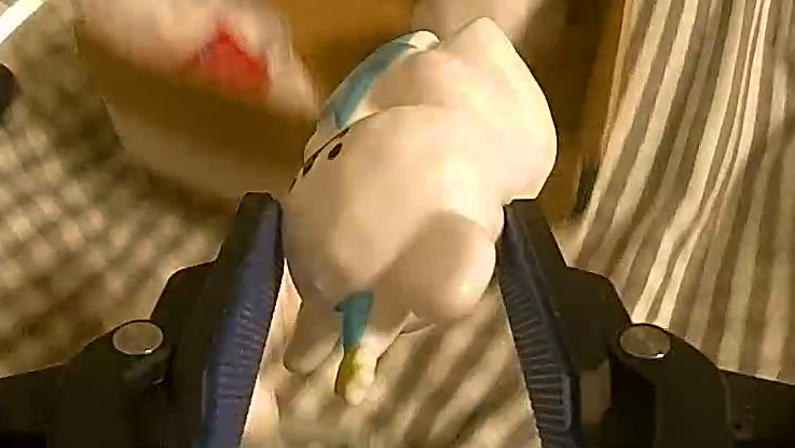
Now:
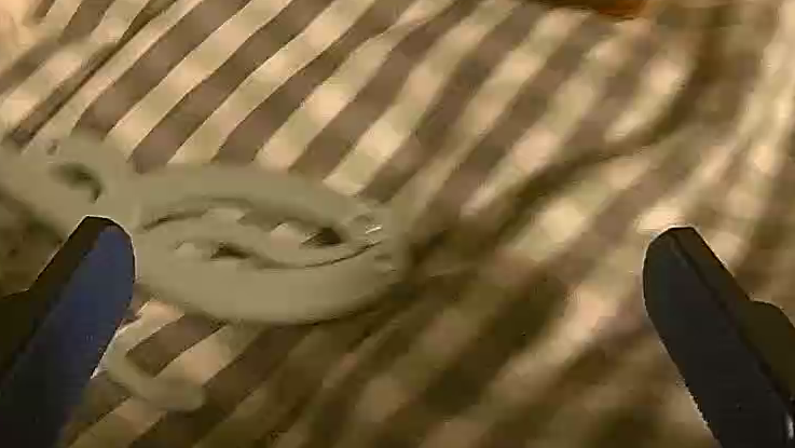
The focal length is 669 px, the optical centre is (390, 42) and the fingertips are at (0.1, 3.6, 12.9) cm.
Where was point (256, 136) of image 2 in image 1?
[293, 395]
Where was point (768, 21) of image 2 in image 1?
[637, 283]
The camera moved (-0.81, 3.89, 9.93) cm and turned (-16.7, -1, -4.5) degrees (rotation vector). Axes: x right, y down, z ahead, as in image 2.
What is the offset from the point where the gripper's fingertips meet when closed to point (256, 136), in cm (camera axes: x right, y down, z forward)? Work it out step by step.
Same point in image 1: (293, 395)
Lens distortion: too large to triangulate
Depth ~ 17.7 cm
Right of the camera = (x - centre x) * depth / focal length = (256 - 390) * 17.7 / 669 = -3.5 cm
Down from the camera = (y - centre y) * depth / focal length = (136 - 42) * 17.7 / 669 = 2.5 cm
Offset = (right, down, depth) - fingertips = (-3.5, 2.5, 17.7) - (0.1, 3.6, 12.9) = (-3.6, -1.1, 4.8) cm
Is that point where the fingertips would close? no
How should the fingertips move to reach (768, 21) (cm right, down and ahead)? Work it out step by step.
Same point in image 1: (637, 283)
Lens distortion: too large to triangulate
Depth ~ 17.7 cm
Right of the camera ~ 11.3 cm
Down from the camera ~ -0.6 cm
Offset = (right, down, depth) - fingertips = (11.3, -0.6, 17.7) - (0.1, 3.6, 12.9) = (11.2, -4.2, 4.8) cm
Is that point where the fingertips would close? no
